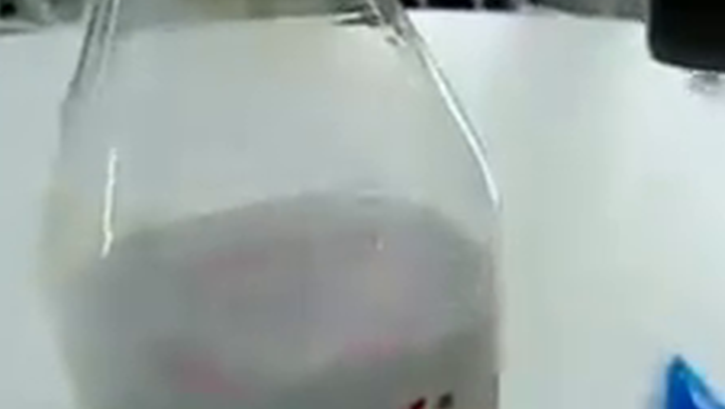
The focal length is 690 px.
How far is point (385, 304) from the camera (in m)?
0.07
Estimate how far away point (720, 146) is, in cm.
71.6
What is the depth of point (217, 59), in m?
0.07
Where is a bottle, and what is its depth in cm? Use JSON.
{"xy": [275, 217], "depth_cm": 6.6}
